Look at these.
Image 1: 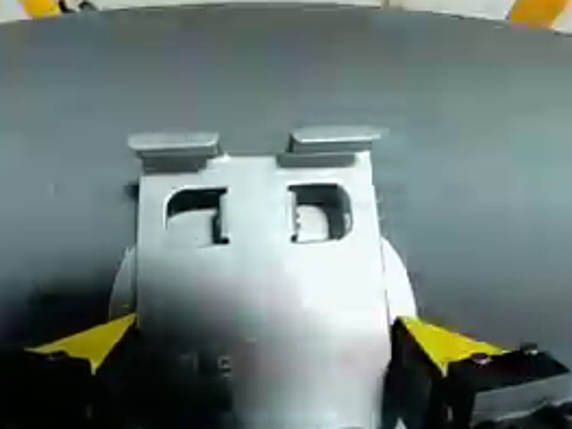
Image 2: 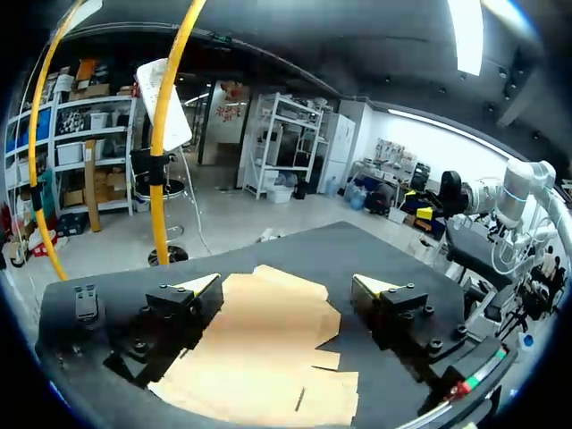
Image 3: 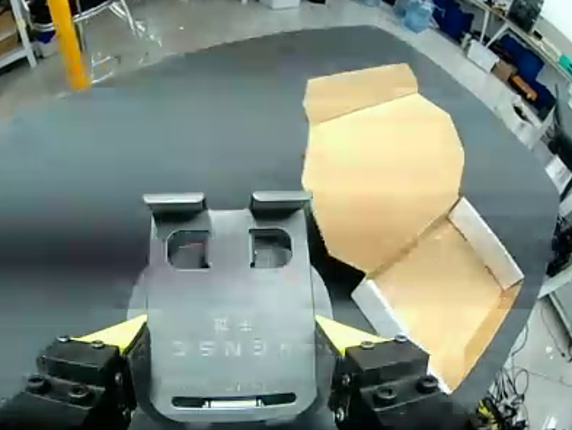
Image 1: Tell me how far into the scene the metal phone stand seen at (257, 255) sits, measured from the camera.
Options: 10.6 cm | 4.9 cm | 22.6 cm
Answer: 10.6 cm
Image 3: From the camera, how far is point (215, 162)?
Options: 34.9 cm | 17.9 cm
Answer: 34.9 cm
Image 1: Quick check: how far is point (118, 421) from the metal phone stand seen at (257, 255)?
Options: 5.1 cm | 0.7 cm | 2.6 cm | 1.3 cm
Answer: 5.1 cm
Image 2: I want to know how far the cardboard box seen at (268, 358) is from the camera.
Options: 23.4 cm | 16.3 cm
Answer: 23.4 cm
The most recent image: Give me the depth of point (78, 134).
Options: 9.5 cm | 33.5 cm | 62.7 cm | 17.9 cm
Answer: 33.5 cm
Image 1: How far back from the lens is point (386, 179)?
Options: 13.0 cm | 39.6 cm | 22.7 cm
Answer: 13.0 cm
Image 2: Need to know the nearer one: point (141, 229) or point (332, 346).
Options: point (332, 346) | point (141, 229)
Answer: point (332, 346)
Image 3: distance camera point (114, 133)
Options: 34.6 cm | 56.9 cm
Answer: 34.6 cm
